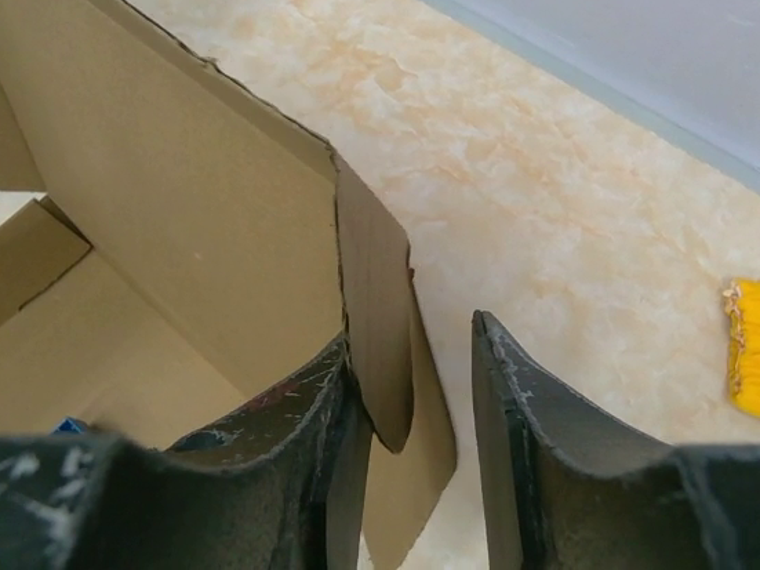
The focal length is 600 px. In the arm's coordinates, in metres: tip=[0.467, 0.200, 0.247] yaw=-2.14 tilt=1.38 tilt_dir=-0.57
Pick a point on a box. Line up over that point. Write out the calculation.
Box: at (157, 290)
Going straight down, the gripper lands at: (429, 468)
Offset right in the image ≈ -0.158 m
Offset up in the image ≈ 0.089 m
Image right, in the arm's axes = (cos(yaw), sin(yaw)) = (cos(-2.14), sin(-2.14)) = (-0.539, -0.842)
Image up, in the arm's axes = (-sin(yaw), cos(yaw)) = (0.842, -0.539)
Move = offset right × image right + offset up × image up = -0.158 × (-0.539, -0.842) + 0.089 × (0.842, -0.539) = (0.160, 0.085) m
New position = tip + move = (0.467, 0.200) + (0.160, 0.085) = (0.627, 0.285) m
Distance to move = √(0.160² + 0.085²) = 0.181 m
Lined up to begin with (within 0.02 m)? 0.181 ≥ 0.02, so no
